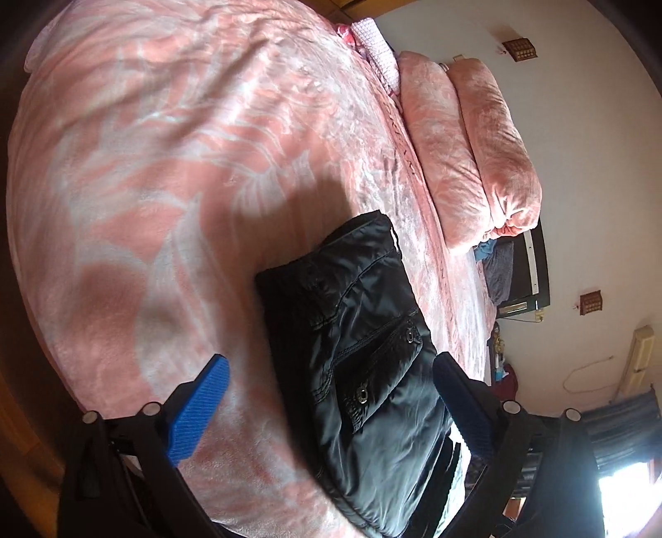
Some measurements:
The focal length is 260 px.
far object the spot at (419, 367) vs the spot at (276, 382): the spot at (419, 367)
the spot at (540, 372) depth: 1781mm
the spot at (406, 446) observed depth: 198mm
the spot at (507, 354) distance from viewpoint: 1925mm
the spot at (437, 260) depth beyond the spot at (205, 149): 396mm
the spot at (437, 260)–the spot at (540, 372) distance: 2444mm
